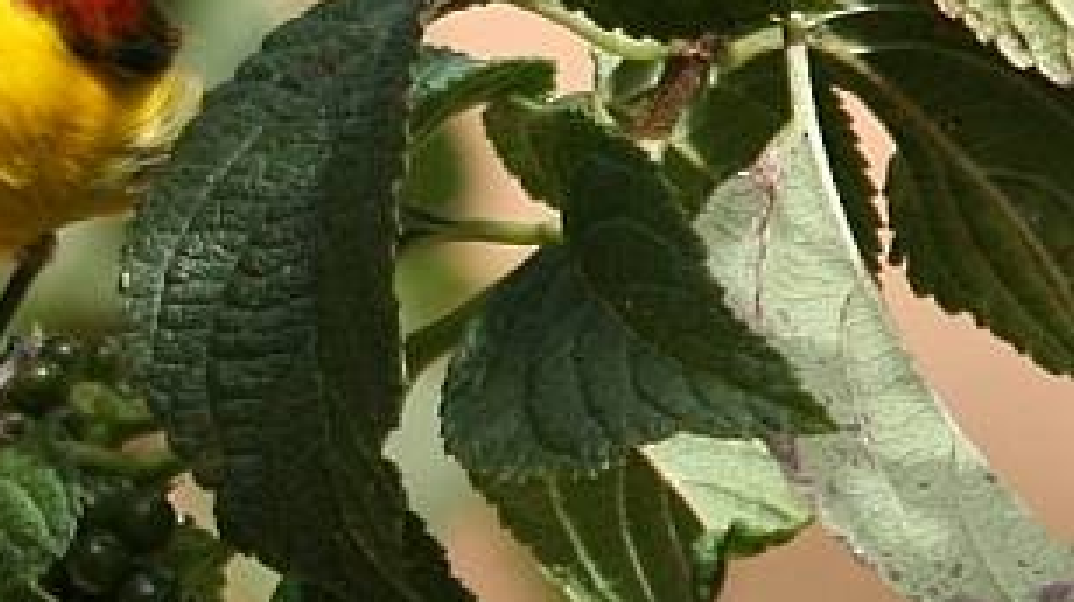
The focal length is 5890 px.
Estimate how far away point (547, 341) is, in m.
0.449
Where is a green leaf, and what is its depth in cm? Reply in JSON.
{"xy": [285, 285], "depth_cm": 45.0}
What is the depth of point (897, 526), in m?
0.465
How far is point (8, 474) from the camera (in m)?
0.485
